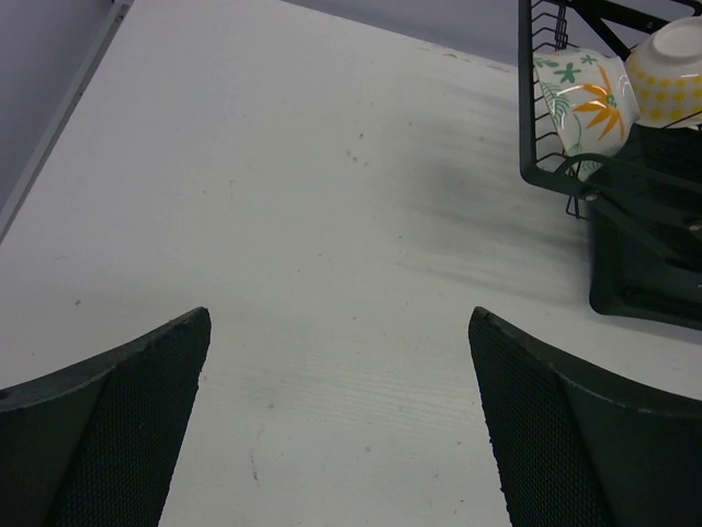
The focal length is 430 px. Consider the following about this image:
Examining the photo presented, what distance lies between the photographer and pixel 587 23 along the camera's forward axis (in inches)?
18.22

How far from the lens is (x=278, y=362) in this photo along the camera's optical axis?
0.381 m

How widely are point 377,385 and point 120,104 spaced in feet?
1.315

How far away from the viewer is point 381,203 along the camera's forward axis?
0.471 metres

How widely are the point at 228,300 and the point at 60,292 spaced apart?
0.142m

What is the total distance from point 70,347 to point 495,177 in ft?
1.557

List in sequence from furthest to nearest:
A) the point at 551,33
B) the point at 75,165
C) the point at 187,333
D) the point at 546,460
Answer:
the point at 551,33, the point at 75,165, the point at 187,333, the point at 546,460

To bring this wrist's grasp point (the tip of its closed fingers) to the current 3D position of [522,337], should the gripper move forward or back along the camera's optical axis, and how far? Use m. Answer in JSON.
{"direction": "back", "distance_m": 0.038}

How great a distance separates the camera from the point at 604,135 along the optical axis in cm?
32.3

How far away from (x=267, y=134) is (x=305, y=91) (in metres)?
0.083

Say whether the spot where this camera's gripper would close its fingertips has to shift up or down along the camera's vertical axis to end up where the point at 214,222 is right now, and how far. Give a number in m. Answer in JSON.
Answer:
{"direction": "up", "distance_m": 0.069}

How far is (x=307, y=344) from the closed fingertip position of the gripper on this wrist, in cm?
25.1

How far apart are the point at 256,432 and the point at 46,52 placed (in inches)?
17.66

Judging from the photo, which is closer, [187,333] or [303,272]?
[187,333]

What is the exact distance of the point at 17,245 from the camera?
378 mm

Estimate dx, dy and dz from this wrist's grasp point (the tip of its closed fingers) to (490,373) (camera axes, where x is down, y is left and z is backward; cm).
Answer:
(0.6, -4.6, 2.6)

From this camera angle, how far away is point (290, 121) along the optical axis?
1.614 feet

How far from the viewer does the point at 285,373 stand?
0.378 m

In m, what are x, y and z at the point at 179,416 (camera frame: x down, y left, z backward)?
(0.045, 0.054, -0.127)

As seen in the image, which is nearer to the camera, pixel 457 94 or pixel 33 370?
pixel 33 370

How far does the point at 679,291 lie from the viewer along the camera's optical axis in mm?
436

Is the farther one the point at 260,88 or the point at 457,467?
the point at 260,88

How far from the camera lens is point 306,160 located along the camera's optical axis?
1.558ft

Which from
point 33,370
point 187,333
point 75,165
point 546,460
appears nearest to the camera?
point 546,460

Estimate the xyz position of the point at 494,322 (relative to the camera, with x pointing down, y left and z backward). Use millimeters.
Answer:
(16, -39, -123)

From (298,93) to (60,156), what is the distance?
26.1 centimetres

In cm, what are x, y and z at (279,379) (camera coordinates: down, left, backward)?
(9.8, 6.9, -37.5)
